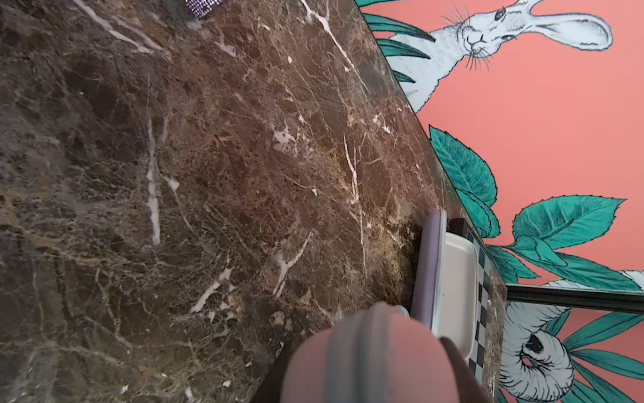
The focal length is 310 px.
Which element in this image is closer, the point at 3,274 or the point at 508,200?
the point at 3,274

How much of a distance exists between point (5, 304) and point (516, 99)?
1.955 ft

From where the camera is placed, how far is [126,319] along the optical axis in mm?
230

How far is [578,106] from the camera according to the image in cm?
43.7

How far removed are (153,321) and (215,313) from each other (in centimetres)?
4.3

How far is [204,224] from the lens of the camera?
0.268m

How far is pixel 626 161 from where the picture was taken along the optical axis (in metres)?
0.466

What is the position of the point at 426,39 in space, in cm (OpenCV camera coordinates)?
(16.6, -24.0, 46.5)

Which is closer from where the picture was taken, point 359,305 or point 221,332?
point 221,332

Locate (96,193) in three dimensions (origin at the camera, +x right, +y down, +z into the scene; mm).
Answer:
(-142, -6, 222)

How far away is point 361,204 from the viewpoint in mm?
407

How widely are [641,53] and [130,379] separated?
631 millimetres

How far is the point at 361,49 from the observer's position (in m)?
0.433

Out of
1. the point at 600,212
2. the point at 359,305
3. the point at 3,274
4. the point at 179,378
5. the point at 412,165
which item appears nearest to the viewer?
the point at 3,274

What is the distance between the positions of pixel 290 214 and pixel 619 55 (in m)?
0.479

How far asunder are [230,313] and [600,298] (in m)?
0.871

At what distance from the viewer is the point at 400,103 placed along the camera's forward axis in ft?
1.627

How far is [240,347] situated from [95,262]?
0.124m

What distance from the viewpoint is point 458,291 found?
504mm

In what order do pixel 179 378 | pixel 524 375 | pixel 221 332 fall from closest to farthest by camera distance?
pixel 179 378 < pixel 221 332 < pixel 524 375

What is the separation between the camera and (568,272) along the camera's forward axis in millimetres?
715

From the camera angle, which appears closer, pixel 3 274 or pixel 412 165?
pixel 3 274

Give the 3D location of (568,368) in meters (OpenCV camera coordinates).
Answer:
(0.565, 0.356, 0.686)
